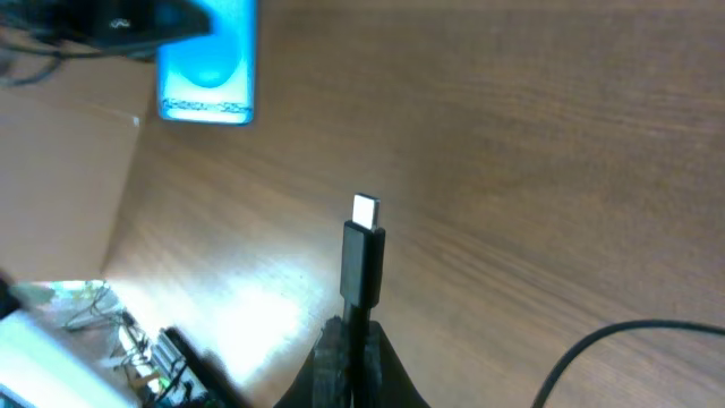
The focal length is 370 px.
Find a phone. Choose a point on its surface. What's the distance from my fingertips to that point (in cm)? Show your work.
Where the fingertips would meet: pixel (358, 338), depth: about 9.5 cm
Phone: pixel (205, 66), depth: about 29.0 cm
Ahead = object depth - fingertip depth = 29.0 - 9.5 = 19.5 cm
Right of the fingertips: about -12.1 cm
Down from the fingertips: about -14.3 cm
Distance = sqrt(ahead^2 + right^2 + down^2) = sqrt(19.5^2 + (-12.1)^2 + (-14.3)^2) = 27.0 cm
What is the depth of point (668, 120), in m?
0.290
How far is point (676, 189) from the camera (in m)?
0.282
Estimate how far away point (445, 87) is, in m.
0.410
